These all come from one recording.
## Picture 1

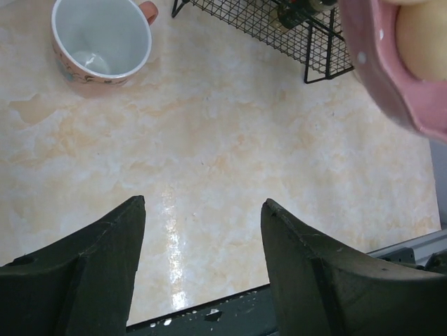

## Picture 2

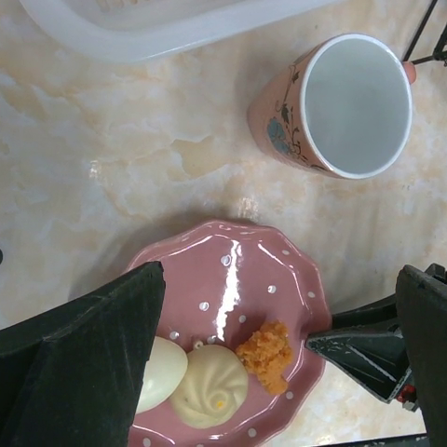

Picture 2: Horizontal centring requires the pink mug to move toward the left.
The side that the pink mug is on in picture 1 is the left.
